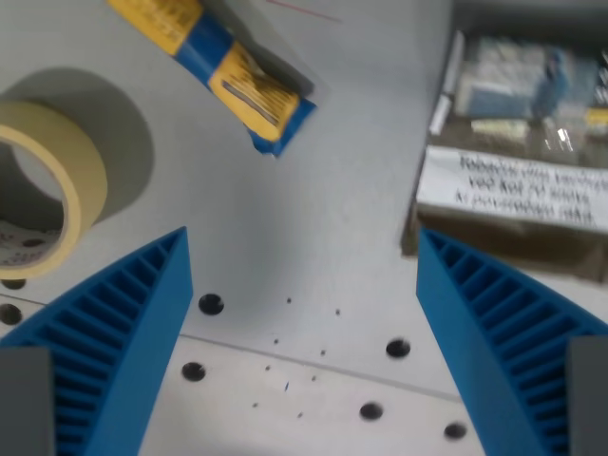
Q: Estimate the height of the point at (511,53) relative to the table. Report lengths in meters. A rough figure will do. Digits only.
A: 0.03
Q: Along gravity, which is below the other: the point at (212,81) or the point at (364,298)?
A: point at (364,298)
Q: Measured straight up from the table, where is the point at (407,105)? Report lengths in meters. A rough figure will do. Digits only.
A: 0.00
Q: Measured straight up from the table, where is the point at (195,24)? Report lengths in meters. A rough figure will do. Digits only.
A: 0.03
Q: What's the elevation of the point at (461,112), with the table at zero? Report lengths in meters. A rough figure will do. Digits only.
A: 0.02
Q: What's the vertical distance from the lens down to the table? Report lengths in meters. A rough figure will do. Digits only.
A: 0.35
